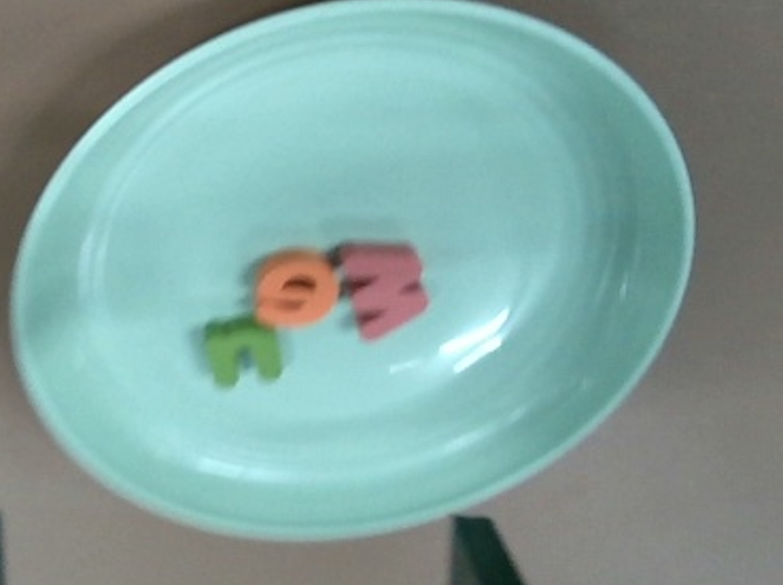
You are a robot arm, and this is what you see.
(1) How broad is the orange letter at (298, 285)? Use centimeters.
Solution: 2.5
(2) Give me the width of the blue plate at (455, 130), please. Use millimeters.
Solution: 191
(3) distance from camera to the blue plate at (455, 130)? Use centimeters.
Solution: 22.9
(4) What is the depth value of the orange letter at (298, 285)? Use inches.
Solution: 9.9
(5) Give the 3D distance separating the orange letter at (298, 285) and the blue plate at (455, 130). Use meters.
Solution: 0.066
